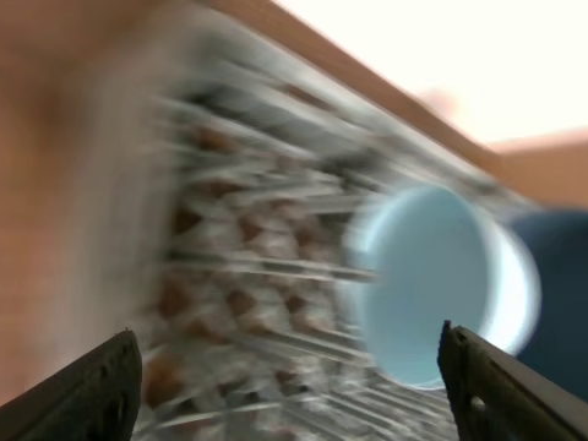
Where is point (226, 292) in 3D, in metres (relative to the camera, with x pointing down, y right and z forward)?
(0.051, -0.049, 0.284)

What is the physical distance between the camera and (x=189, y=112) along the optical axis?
258 millimetres

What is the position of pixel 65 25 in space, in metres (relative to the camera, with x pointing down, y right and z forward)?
(-0.112, -0.130, 0.221)

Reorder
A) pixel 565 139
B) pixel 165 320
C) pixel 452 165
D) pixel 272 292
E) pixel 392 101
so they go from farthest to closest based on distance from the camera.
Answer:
pixel 565 139, pixel 392 101, pixel 452 165, pixel 272 292, pixel 165 320

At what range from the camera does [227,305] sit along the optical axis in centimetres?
28.4

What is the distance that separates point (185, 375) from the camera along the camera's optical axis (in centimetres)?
26.0

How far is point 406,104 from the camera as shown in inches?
18.43

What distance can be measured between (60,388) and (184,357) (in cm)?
20.7

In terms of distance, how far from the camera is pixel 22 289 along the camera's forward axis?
0.205m

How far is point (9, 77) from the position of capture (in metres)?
0.202

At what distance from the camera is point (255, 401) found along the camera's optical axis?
29.7 centimetres

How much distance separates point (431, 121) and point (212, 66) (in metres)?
0.369

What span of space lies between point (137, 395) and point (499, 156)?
0.649 meters

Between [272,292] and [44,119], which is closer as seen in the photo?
[44,119]

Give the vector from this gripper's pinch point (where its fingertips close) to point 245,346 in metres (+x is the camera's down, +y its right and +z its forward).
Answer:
(0.059, -0.034, 0.199)

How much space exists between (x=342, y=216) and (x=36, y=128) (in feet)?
0.806

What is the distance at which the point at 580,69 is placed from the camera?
37.8cm

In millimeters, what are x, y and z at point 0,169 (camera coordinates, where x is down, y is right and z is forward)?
(-26, -151, 199)

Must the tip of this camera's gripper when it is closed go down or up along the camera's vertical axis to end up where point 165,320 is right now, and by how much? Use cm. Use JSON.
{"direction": "down", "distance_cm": 2.9}

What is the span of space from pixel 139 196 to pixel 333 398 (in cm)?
24.6

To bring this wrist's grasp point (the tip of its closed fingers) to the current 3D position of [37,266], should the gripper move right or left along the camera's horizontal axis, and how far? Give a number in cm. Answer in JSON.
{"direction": "left", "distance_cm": 13.6}

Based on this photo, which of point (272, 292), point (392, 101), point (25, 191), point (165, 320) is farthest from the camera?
point (392, 101)

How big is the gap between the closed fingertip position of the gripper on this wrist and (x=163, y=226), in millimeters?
180

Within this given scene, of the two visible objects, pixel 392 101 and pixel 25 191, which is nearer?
pixel 25 191

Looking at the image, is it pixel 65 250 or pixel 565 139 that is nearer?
pixel 65 250

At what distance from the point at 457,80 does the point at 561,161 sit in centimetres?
25.3

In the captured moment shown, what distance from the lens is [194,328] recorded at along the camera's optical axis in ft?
0.871
